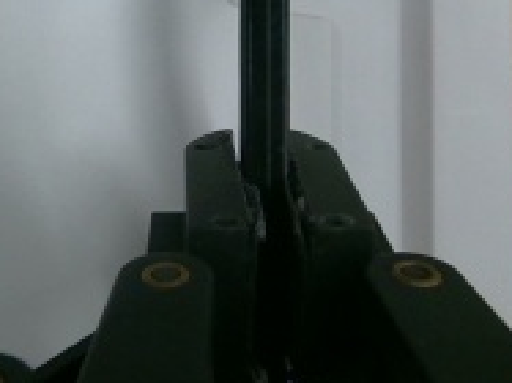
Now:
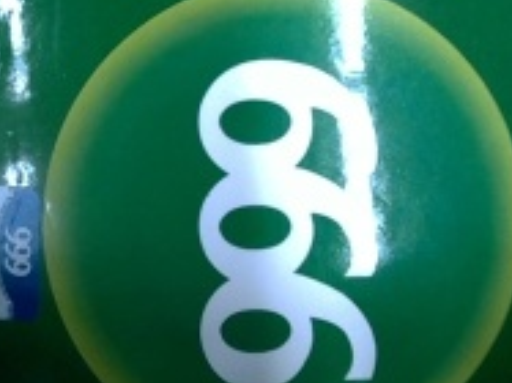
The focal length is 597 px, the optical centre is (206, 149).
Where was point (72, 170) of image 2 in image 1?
out of view
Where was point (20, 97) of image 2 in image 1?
out of view
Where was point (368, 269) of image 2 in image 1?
out of view
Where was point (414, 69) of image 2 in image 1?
out of view
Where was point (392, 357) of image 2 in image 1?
out of view
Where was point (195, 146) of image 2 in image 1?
out of view
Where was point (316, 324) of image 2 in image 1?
out of view
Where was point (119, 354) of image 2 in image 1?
out of view
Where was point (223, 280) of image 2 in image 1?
out of view
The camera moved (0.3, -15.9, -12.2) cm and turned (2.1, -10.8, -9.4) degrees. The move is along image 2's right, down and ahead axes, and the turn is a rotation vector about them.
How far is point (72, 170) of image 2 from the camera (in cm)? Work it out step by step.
Match in image 1: out of view, so can't triangulate
Depth by eye ≈ 7.0 cm
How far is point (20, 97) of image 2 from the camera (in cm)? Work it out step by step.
Match in image 1: out of view, so can't triangulate
Depth by eye ≈ 6.9 cm
